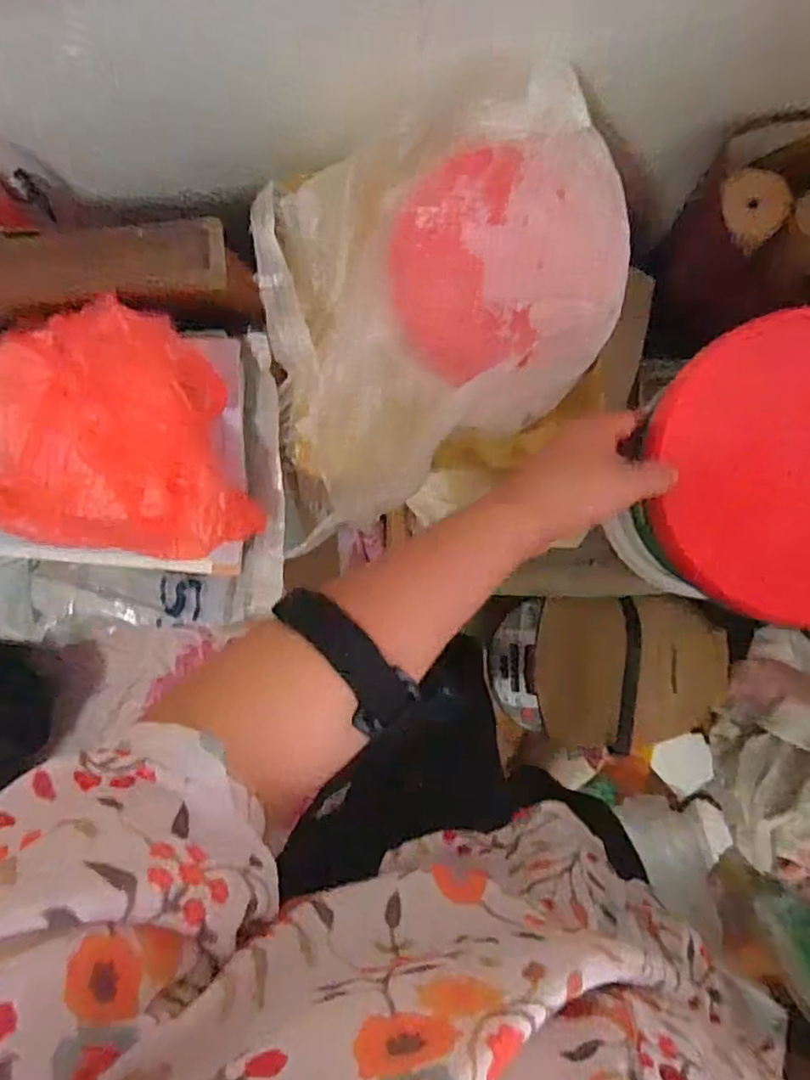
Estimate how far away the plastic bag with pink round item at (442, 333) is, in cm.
54.4
